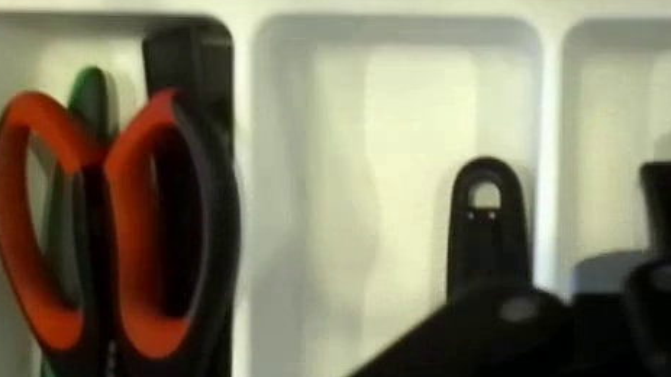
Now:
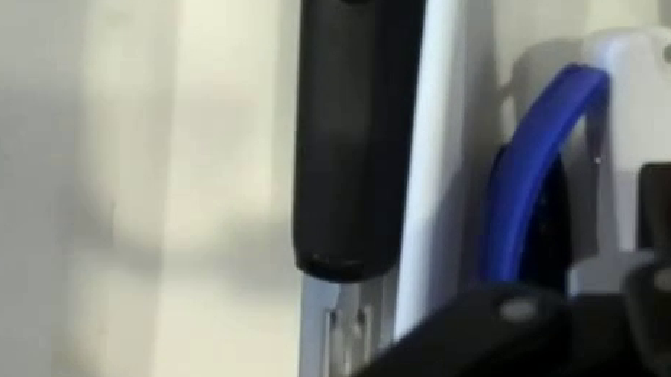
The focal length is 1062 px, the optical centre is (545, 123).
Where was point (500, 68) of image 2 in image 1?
hidden
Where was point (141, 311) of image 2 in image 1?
out of view
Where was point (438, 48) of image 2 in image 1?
hidden
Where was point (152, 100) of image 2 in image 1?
out of view
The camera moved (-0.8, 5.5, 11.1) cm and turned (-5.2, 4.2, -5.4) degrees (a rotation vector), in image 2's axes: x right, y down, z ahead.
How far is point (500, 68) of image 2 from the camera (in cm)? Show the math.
In image 1: hidden, so can't triangulate
Estimated depth ≈ 24.1 cm
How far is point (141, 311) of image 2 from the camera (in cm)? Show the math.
In image 1: out of view, so can't triangulate
Estimated depth ≈ 25.4 cm
